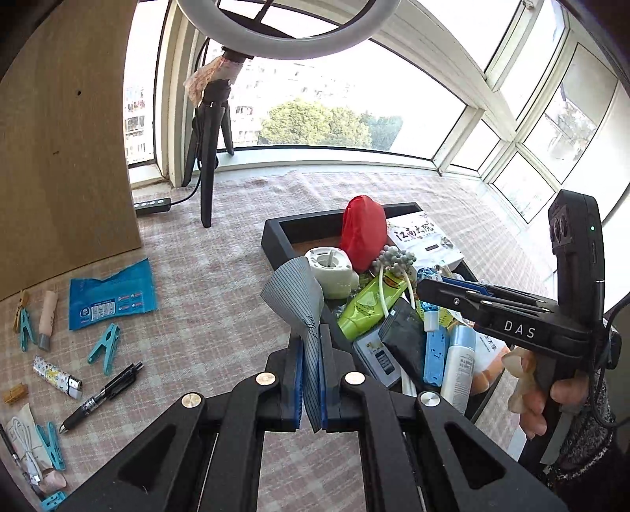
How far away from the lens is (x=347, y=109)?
45.9 centimetres

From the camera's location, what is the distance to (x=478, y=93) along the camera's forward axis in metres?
0.461

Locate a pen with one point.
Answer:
(102,396)

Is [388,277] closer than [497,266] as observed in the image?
Yes

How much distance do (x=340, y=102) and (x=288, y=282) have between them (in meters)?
0.493

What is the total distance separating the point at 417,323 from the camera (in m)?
0.253

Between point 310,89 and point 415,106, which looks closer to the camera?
point 310,89

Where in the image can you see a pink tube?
[47,321]

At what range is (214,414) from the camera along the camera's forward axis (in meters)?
0.061

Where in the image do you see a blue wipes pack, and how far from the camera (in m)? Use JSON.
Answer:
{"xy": [112, 294], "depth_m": 0.203}

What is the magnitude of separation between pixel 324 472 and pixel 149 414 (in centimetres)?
17.9

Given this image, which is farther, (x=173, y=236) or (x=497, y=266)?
(x=497, y=266)

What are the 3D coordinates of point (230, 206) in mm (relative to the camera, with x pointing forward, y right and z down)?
(344, -123, -91)

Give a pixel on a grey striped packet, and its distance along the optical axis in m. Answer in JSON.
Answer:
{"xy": [295, 295], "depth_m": 0.107}

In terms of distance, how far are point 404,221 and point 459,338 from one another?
21.6cm

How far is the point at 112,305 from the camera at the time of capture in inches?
7.82

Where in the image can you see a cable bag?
[28, 445]

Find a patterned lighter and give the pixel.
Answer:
[56, 375]

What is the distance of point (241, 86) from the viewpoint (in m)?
0.310

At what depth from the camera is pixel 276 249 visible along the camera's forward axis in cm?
28.0

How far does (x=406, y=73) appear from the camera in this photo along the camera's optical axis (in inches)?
16.42

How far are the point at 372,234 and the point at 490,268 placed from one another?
1.480ft

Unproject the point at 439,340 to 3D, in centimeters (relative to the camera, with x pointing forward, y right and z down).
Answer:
(24.7, 15.0, 8.7)
